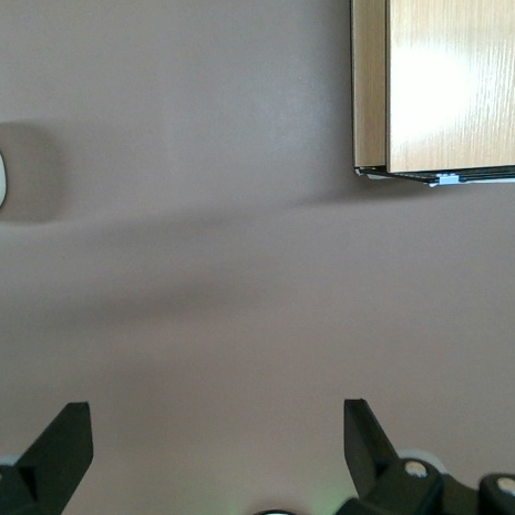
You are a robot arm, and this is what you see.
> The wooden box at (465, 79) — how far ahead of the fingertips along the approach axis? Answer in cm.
29 cm
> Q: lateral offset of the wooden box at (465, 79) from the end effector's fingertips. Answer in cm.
right 22 cm
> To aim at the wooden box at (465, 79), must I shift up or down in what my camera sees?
up
